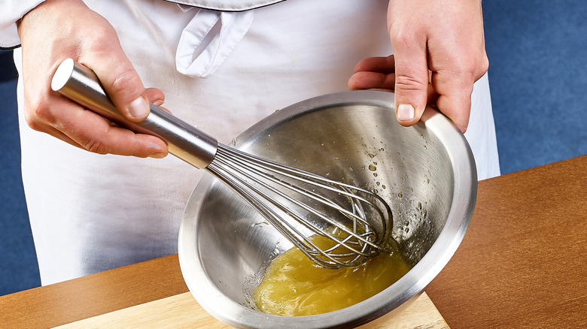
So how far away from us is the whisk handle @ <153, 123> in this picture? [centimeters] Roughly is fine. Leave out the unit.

60

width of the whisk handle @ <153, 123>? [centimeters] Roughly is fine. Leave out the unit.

2

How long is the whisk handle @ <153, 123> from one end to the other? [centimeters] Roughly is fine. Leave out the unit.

12

